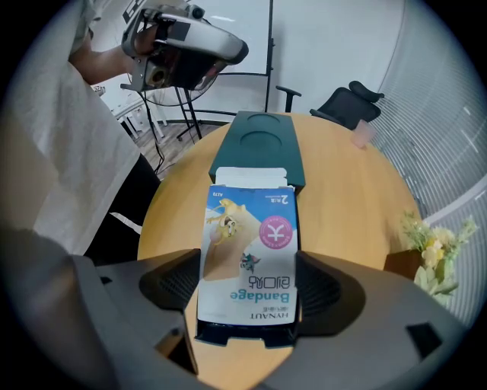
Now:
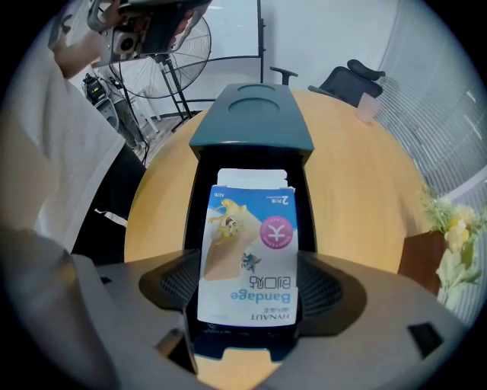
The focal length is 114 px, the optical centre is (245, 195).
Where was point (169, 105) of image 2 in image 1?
[177, 112]
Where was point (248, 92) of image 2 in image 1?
[256, 122]
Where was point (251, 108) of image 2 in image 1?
[258, 141]
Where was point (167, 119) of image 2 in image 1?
[173, 125]
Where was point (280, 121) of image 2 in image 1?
[281, 155]
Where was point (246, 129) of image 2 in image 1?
[254, 162]
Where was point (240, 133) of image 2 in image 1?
[249, 166]
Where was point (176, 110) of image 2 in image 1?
[182, 118]
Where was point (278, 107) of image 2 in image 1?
[281, 140]
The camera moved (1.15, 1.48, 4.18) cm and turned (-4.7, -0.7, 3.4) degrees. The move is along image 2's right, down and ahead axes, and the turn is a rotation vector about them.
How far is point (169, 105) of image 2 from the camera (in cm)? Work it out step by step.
Match in image 1: (177, 112)
Lens distortion: too large to triangulate
Depth by eye ≈ 154.6 cm
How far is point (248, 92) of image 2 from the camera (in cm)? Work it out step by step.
Match in image 1: (256, 122)
Lens distortion: too large to triangulate
Depth by eye ≈ 18.7 cm
